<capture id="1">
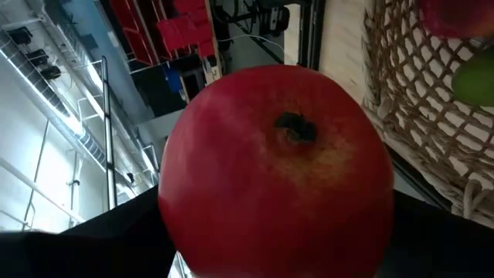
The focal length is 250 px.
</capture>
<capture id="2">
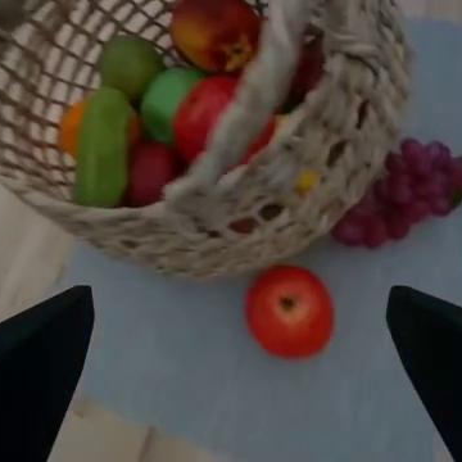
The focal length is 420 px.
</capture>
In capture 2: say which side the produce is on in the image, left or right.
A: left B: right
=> A
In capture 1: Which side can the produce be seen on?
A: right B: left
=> A
